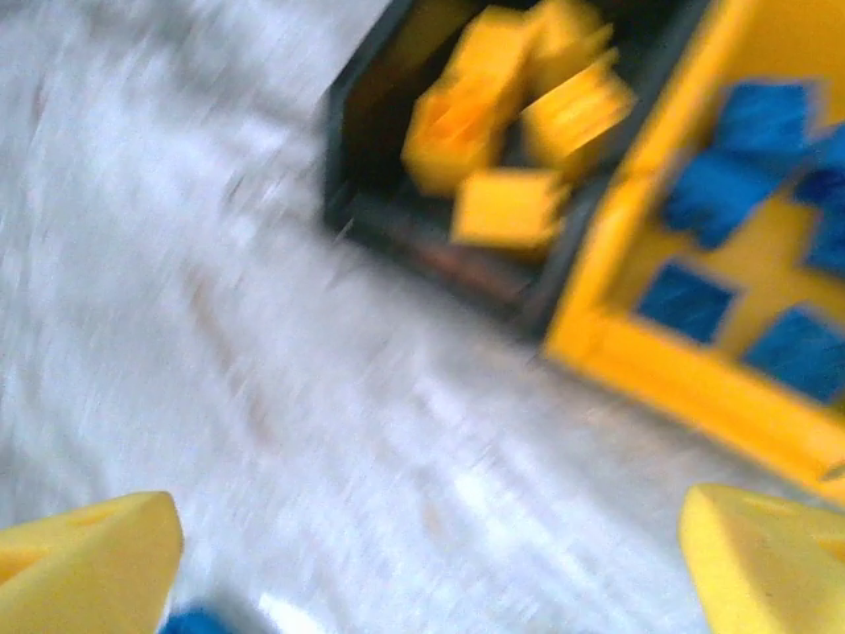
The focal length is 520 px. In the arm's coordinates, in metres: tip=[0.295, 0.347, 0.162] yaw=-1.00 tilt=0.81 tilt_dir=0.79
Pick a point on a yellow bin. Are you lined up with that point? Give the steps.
Yellow bin: at (775, 441)
Where the gripper would land if lowered vertically: (501, 507)
Gap right in the image: about 0.098 m
Gap up in the image: about 0.020 m
Image right, in the arm's axes = (cos(yaw), sin(yaw)) = (cos(-1.00), sin(-1.00)) = (0.540, -0.841)
Image up, in the arm's axes = (-sin(yaw), cos(yaw)) = (0.841, 0.540)
Move = gap right * image right + gap up * image up = 0.098 * (0.540, -0.841) + 0.020 * (0.841, 0.540) = (0.070, -0.072) m
Goal = tip + move = (0.295, 0.347) + (0.070, -0.072) = (0.365, 0.275) m
Length of the move = sqrt(0.070^2 + (-0.072)^2) = 0.100 m
Lined up (within 0.02 m)? 0.100 >= 0.02, so no
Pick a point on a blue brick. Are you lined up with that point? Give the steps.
Blue brick: at (684, 303)
Where the gripper would land if lowered vertically: (501, 507)
Gap right in the image: about 0.081 m
Gap up in the image: about 0.076 m
Image right, in the arm's axes = (cos(yaw), sin(yaw)) = (cos(-1.00), sin(-1.00)) = (0.540, -0.841)
Image up, in the arm's axes = (-sin(yaw), cos(yaw)) = (0.841, 0.540)
Move = gap right * image right + gap up * image up = 0.081 * (0.540, -0.841) + 0.076 * (0.841, 0.540) = (0.108, -0.027) m
Goal = tip + move = (0.295, 0.347) + (0.108, -0.027) = (0.403, 0.320) m
Length of the move = sqrt(0.108^2 + (-0.027)^2) = 0.111 m
Lined up (within 0.02 m)? 0.111 >= 0.02, so no
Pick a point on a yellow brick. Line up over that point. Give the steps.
Yellow brick: at (506, 208)
Where the gripper would land if lowered vertically: (501, 507)
Gap right in the image: about 0.013 m
Gap up in the image: about 0.125 m
Image right, in the arm's axes = (cos(yaw), sin(yaw)) = (cos(-1.00), sin(-1.00)) = (0.540, -0.841)
Image up, in the arm's axes = (-sin(yaw), cos(yaw)) = (0.841, 0.540)
Move = gap right * image right + gap up * image up = 0.013 * (0.540, -0.841) + 0.125 * (0.841, 0.540) = (0.112, 0.057) m
Goal = tip + move = (0.295, 0.347) + (0.112, 0.057) = (0.407, 0.404) m
Length of the move = sqrt(0.112^2 + 0.057^2) = 0.126 m
Lined up before moving (within 0.02 m)? 0.126 >= 0.02, so no
